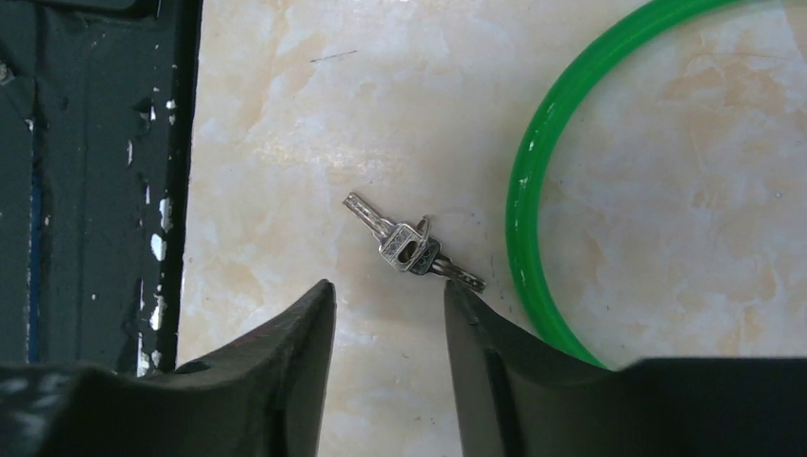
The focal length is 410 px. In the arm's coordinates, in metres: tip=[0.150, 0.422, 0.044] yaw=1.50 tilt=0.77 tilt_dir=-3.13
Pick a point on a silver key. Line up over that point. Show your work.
Silver key: at (410, 248)
Where the gripper would land: (399, 271)
Offset right in the picture ≈ 0.005 m
Offset up in the picture ≈ 0.010 m
Picture right, in the arm's axes = (cos(yaw), sin(yaw)) = (cos(1.50), sin(1.50)) = (0.071, 0.997)
Picture up, in the arm's axes = (-sin(yaw), cos(yaw)) = (-0.997, 0.071)
Move = offset right × picture right + offset up × picture up = 0.005 × (0.071, 0.997) + 0.010 × (-0.997, 0.071) = (-0.010, 0.006) m
Goal = tip + move = (0.150, 0.422) + (-0.010, 0.006) = (0.140, 0.428) m
Distance to move = √((-0.010)² + 0.006²) = 0.012 m
Lined up before the move (within 0.02 m)? 0.012 < 0.02, so yes
